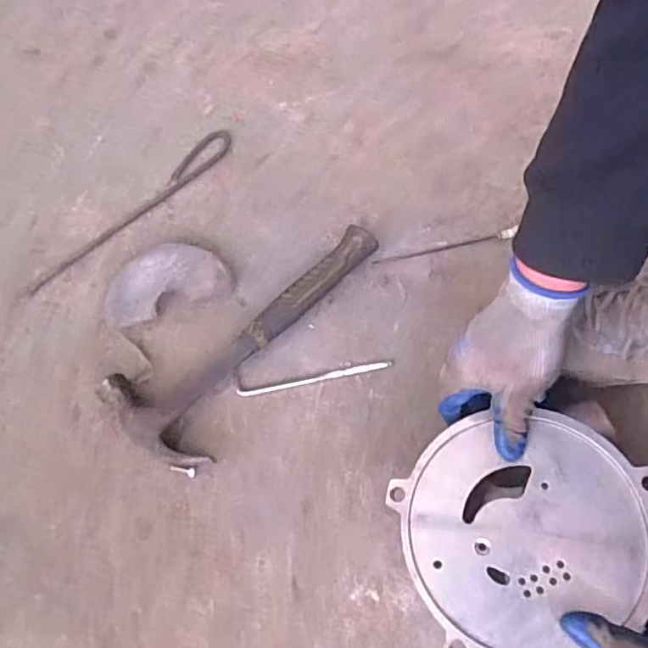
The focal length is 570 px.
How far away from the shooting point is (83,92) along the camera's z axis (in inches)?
28.69

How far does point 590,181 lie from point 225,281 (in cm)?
38.0

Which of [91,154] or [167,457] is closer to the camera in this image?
[167,457]

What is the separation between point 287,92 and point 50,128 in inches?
11.67

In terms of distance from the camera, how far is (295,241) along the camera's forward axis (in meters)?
0.644

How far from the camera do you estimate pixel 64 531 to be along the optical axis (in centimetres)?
54.1

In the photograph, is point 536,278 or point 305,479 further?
point 305,479

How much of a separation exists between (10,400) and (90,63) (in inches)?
17.62

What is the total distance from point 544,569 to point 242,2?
75.6 centimetres

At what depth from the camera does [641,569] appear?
1.432 ft

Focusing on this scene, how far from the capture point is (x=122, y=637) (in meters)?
0.512

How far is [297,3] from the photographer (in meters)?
0.759

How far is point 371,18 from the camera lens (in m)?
0.750

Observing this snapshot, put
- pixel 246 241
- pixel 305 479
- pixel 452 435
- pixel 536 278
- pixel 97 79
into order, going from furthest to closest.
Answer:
pixel 97 79, pixel 246 241, pixel 305 479, pixel 452 435, pixel 536 278

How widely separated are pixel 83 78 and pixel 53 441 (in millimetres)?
465

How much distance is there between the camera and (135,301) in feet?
1.997

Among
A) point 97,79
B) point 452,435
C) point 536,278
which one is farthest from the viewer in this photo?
point 97,79

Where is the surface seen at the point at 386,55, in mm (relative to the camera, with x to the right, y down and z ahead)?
(79, -341, 727)

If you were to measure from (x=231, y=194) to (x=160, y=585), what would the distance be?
1.375 feet

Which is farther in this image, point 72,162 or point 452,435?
point 72,162

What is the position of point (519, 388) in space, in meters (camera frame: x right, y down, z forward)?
(0.153, 0.050, 0.448)

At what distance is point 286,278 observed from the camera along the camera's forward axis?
62.6 centimetres

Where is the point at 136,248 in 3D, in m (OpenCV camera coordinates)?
(-0.209, -0.084, 0.638)
